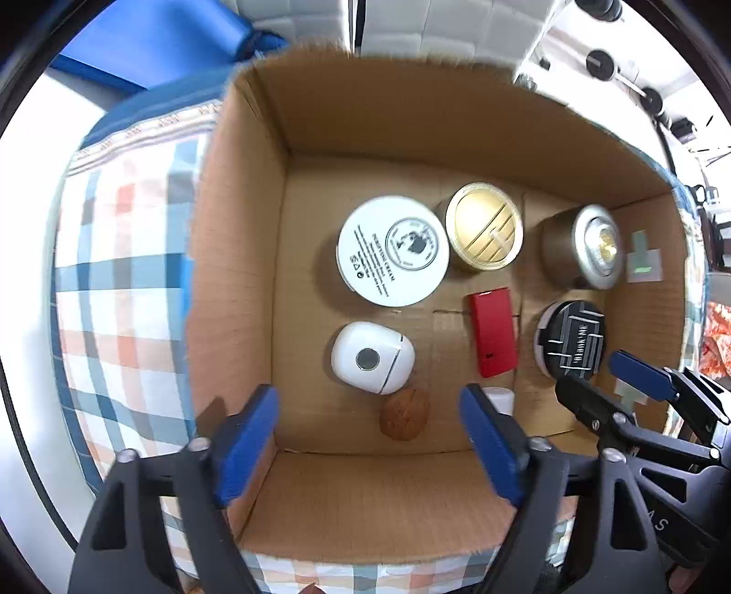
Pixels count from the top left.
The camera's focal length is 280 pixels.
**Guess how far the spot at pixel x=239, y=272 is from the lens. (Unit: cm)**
Roughly 13.8 cm.

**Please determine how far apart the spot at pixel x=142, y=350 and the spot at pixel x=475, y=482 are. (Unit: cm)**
Roughly 29.6 cm.

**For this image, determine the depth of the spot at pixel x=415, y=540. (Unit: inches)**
Roughly 4.4 in.

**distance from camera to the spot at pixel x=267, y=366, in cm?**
Roughly 18.9 cm.

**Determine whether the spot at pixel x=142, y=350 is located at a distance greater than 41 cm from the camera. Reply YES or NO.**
NO.

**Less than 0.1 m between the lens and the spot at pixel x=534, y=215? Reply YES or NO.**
NO.

